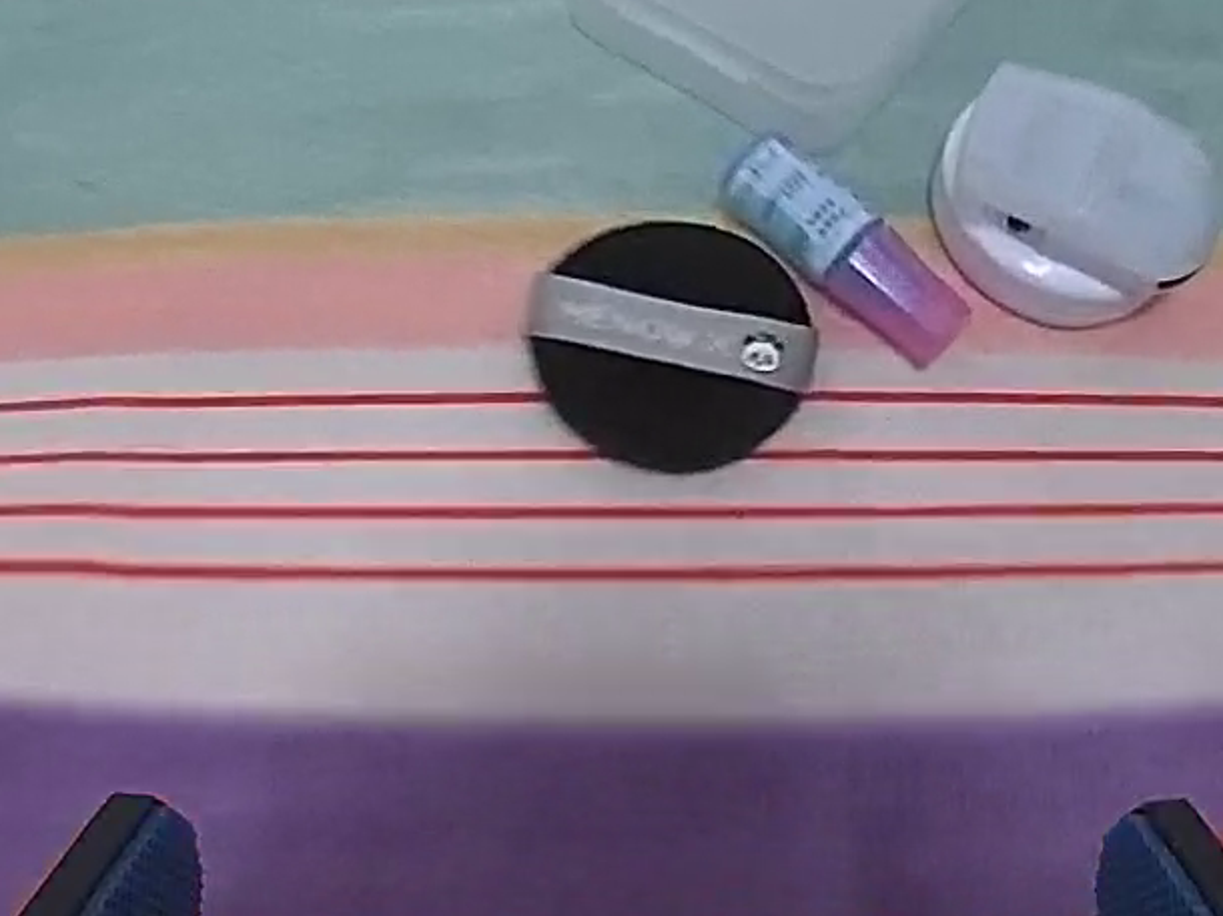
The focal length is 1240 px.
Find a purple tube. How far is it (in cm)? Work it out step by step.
Location: (778, 195)
Endpoints: (740, 159), (951, 341)
Apparent size = sqrt((951 - 740)^2 + (341 - 159)^2) = 279 px
Real size ≈ 5.6 cm
Distance = focal length * real size / apparent size = 1240 * 5.6 / 279 = 24.9 cm
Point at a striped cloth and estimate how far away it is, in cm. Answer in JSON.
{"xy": [77, 421], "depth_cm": 24.1}
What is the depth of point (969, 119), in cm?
24.4
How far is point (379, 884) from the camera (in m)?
0.210
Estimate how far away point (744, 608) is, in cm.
22.9
